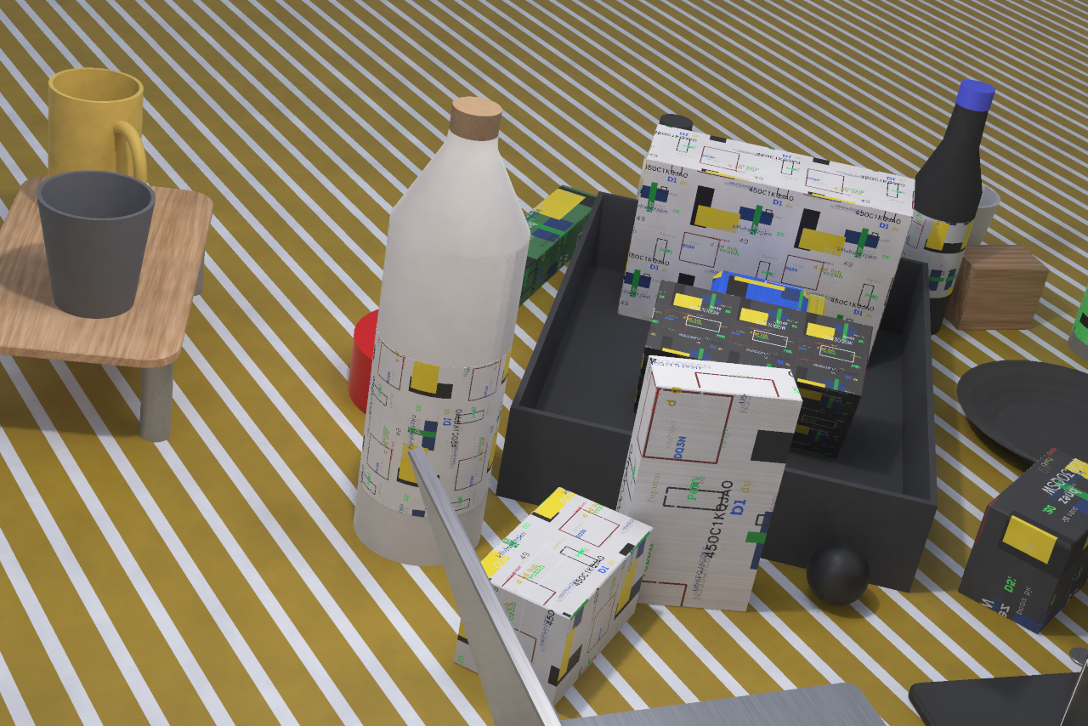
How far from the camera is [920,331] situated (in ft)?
4.584

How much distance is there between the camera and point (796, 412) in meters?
1.049

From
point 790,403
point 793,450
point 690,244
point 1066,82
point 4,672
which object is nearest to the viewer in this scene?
point 4,672

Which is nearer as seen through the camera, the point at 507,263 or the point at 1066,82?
the point at 507,263

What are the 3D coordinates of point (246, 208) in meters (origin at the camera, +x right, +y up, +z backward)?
(-0.273, 0.142, -1.540)

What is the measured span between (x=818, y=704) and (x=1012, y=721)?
0.129 metres

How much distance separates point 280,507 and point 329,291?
0.322 m

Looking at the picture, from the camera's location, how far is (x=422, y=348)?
3.397ft

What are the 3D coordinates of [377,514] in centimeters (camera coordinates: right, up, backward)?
(-11.0, -10.0, -110.7)

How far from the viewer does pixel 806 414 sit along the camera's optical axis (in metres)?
1.270

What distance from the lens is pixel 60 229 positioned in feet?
3.714

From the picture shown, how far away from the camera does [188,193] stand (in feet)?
4.495

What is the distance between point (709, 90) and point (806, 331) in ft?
2.654

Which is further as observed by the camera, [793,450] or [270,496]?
[793,450]

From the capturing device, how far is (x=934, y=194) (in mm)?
1462

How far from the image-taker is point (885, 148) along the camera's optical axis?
6.336ft

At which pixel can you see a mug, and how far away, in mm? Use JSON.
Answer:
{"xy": [95, 122], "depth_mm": 1241}

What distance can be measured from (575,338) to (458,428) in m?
0.364

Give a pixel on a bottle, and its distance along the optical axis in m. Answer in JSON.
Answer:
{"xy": [442, 339], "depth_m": 1.030}
